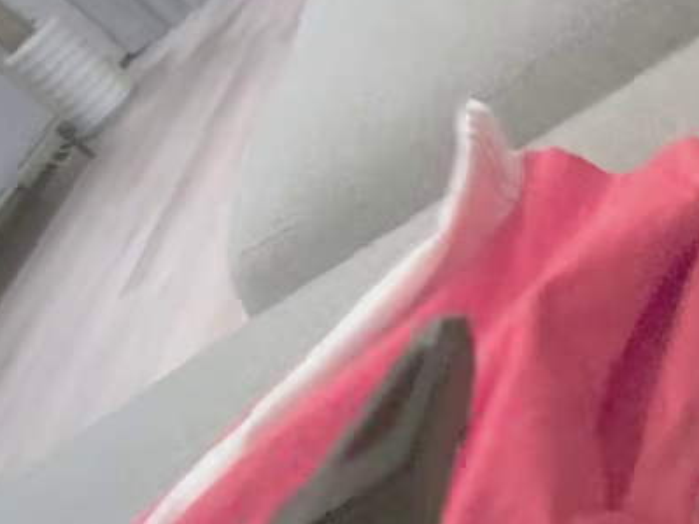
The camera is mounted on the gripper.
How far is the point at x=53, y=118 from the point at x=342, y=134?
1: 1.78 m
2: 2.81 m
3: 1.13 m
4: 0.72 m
2
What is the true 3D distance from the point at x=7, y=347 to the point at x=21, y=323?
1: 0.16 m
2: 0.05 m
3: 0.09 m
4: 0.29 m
3
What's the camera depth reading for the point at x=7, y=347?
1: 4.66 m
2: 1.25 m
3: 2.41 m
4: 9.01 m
3
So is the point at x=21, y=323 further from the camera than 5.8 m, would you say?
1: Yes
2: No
2
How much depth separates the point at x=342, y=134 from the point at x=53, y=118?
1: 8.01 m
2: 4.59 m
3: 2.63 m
3
